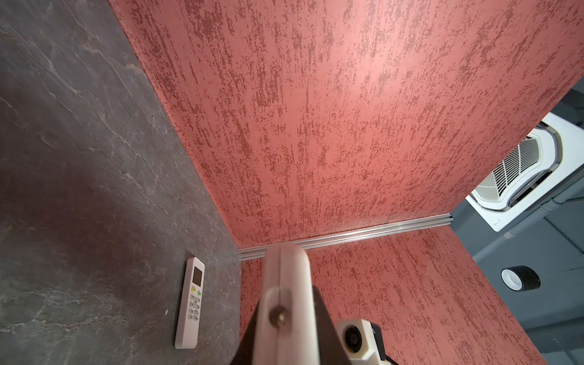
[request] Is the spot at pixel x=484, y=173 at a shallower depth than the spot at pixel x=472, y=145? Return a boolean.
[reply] False
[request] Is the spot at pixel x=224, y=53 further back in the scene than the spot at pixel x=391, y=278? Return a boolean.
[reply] False
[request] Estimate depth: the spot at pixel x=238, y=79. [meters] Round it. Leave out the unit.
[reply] 0.39
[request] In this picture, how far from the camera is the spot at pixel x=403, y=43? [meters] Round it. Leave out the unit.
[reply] 0.38
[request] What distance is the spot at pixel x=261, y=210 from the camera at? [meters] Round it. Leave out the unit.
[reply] 0.70
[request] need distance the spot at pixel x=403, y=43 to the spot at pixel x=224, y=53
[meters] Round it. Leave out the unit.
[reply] 0.32
